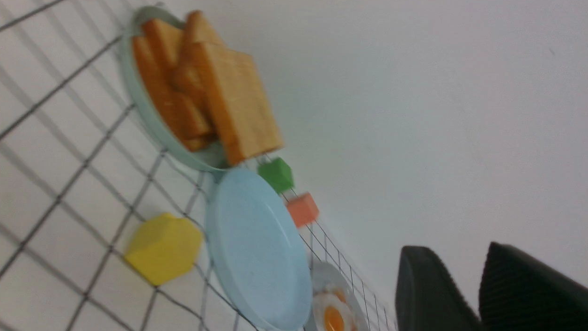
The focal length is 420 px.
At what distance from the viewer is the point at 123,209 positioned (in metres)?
0.31

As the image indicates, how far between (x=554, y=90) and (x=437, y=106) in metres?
0.15

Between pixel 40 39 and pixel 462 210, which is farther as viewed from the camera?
pixel 462 210

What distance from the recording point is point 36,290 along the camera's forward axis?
0.730ft

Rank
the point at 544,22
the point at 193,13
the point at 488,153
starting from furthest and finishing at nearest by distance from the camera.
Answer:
the point at 488,153 > the point at 544,22 > the point at 193,13

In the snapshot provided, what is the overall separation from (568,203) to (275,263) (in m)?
0.49

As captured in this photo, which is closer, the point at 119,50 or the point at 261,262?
the point at 119,50

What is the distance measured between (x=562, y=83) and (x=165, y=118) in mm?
515

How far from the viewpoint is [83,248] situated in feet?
0.86

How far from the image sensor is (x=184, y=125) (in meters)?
0.40

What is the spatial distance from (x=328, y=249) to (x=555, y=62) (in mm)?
423

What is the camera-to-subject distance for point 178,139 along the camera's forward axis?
1.325 ft

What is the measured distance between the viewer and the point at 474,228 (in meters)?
0.70

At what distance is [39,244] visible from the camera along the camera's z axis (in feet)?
0.77

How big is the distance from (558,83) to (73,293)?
610mm

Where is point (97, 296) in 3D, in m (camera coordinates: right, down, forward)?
(-0.119, 0.079, 0.257)

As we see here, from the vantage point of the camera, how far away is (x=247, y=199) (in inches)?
19.61

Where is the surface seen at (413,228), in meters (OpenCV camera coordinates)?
(0.200, 0.105, 0.706)

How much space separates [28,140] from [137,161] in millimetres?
97

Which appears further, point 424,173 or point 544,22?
point 424,173

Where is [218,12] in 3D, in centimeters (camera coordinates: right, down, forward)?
(-9.5, -19.1, 53.4)

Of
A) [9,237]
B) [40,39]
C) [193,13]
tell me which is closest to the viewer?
[9,237]

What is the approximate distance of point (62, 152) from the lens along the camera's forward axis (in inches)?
10.91
